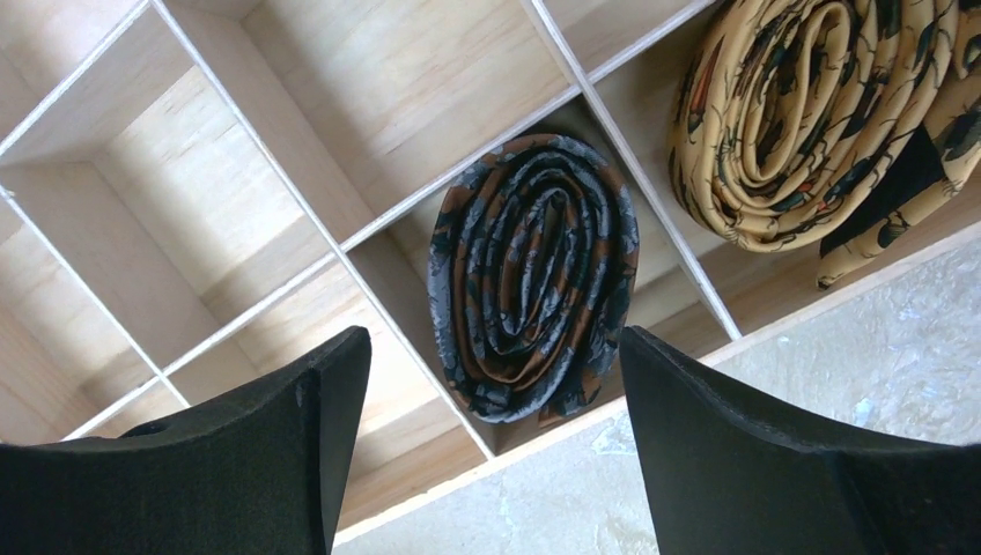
Is the wooden tray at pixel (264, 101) on the gripper's right or left side?
left
Figure out the distance from the fingertips to the fabric at pixel (532, 249).
roughly 4.6 cm
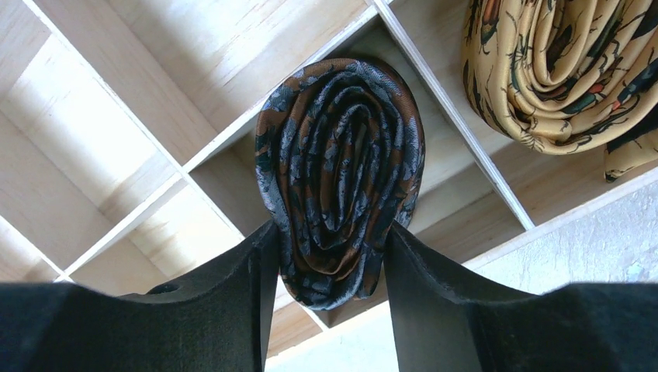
Is the wooden tray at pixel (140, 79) on the gripper's right or left side?
left
Figure out the distance from the fingertips to the fabric at pixel (341, 139).
roughly 4.2 cm
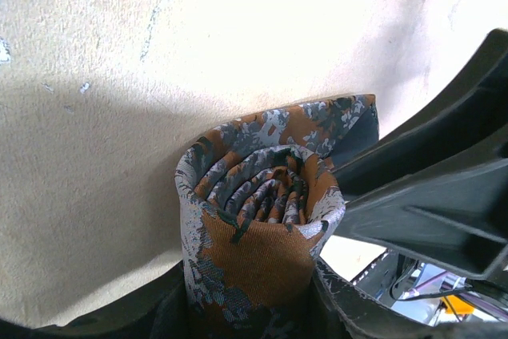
Figure out the distance from the fingertips to the fabric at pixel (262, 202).
roughly 2.8 cm
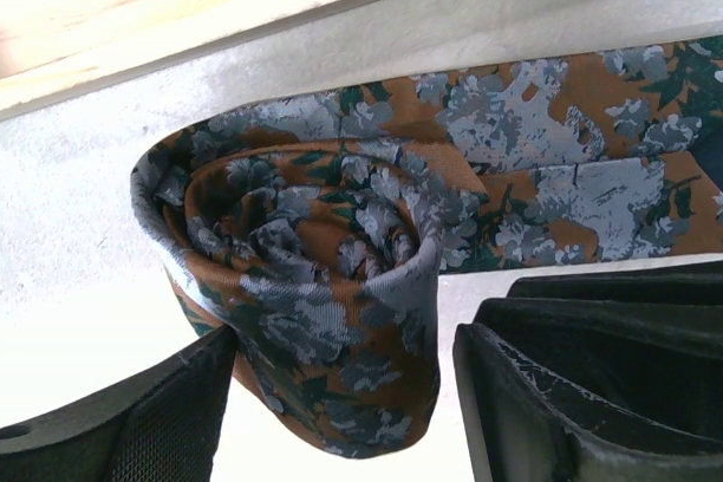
Figure out the distance from the fingertips to the fabric at pixel (330, 196).
roughly 4.2 cm
